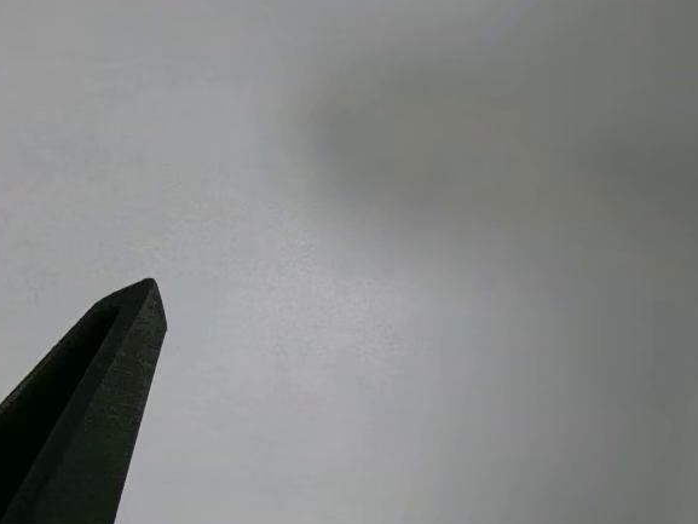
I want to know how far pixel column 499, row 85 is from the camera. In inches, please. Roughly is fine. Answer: Approx. 8 inches
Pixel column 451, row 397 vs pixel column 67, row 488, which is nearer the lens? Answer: Pixel column 67, row 488
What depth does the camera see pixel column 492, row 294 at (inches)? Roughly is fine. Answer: Approx. 9 inches
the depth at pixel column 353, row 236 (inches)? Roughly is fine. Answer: Approx. 9 inches
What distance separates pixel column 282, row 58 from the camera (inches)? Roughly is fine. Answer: Approx. 8 inches
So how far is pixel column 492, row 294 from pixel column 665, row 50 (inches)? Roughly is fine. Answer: Approx. 3 inches
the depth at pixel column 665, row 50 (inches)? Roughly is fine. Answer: Approx. 8 inches
